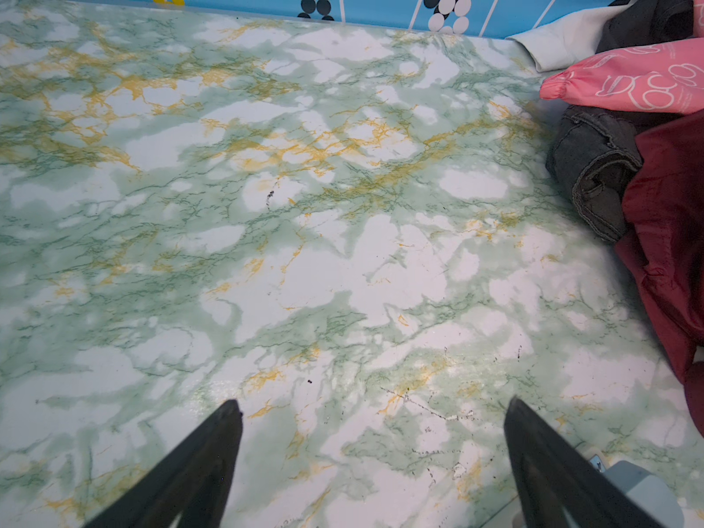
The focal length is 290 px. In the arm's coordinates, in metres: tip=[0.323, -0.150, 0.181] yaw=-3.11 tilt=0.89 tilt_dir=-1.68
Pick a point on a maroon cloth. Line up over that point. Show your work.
Maroon cloth: pixel (698, 251)
Spot straight below the gripper: (330, 400)
Error right in the image ≈ 0.358 m
Error up in the image ≈ 0.122 m
Image right, in the arm's axes = (cos(yaw), sin(yaw)) = (cos(-3.11), sin(-3.11)) = (-1.000, -0.032)
Image up, in the arm's axes = (-sin(yaw), cos(yaw)) = (0.032, -1.000)
Move = error right * image right + error up * image up = 0.358 * (-1.000, -0.032) + 0.122 * (0.032, -1.000) = (-0.354, -0.133) m
Goal = tip + move = (0.323, -0.150) + (-0.354, -0.133) = (-0.031, -0.283) m
Length of the move = sqrt((-0.354)^2 + (-0.133)^2) = 0.378 m
Lined up before moving (within 0.02 m)? 0.378 >= 0.02, so no
